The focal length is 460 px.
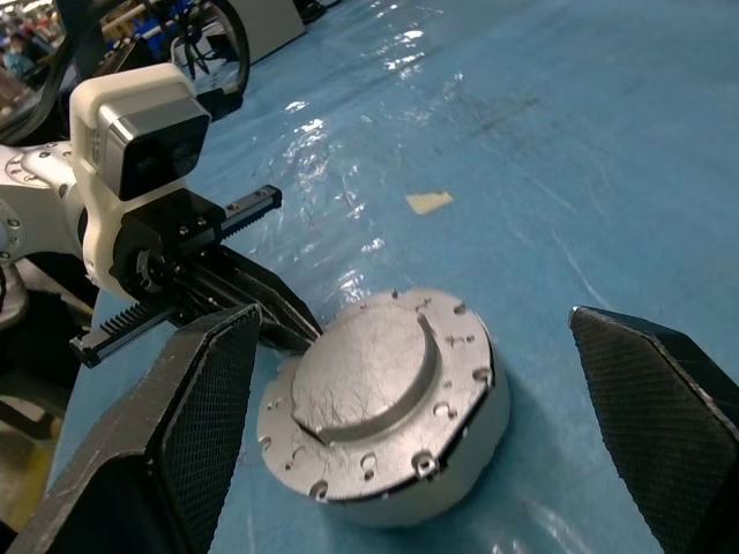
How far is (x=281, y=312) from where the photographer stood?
0.620ft

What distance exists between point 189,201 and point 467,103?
0.263 metres

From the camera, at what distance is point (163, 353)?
0.075 metres

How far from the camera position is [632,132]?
0.275m

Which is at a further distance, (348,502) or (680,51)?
(680,51)

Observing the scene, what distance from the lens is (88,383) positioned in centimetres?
32.0

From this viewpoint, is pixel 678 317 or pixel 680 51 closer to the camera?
pixel 678 317

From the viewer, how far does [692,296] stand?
18.6 centimetres

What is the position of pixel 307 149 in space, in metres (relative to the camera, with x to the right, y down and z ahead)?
(-0.055, -0.125, 0.437)

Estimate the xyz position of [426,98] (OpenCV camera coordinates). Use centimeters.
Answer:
(5.7, -16.6, 41.7)

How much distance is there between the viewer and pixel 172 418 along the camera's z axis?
0.207 ft

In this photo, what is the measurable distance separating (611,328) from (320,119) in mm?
443

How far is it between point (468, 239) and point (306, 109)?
0.334 m

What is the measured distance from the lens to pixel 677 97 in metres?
0.281

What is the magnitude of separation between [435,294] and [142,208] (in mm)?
132

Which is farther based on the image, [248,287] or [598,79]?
[598,79]

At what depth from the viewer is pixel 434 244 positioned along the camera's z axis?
0.272 m

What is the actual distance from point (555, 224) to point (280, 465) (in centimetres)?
18.6

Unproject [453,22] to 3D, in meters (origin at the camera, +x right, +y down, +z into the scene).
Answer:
(0.105, -0.307, 0.539)

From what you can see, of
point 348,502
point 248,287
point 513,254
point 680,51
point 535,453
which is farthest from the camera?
point 680,51

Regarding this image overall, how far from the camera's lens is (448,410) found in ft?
0.473

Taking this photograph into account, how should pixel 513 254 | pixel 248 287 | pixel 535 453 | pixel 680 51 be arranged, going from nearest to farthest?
pixel 535 453
pixel 248 287
pixel 513 254
pixel 680 51

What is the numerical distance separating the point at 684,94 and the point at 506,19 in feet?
0.860
